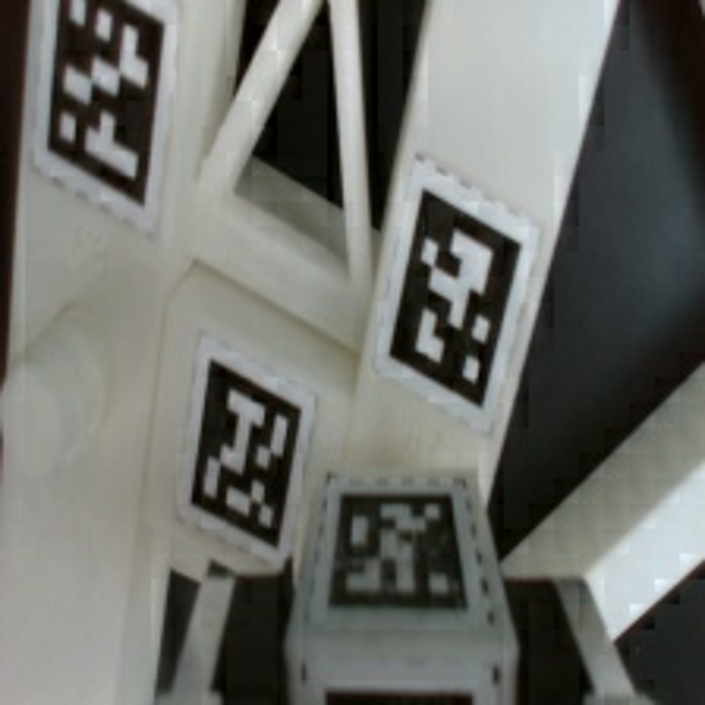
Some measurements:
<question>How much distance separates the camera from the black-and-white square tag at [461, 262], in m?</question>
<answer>0.102 m.</answer>
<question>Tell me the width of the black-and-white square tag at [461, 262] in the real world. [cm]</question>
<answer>2.7 cm.</answer>
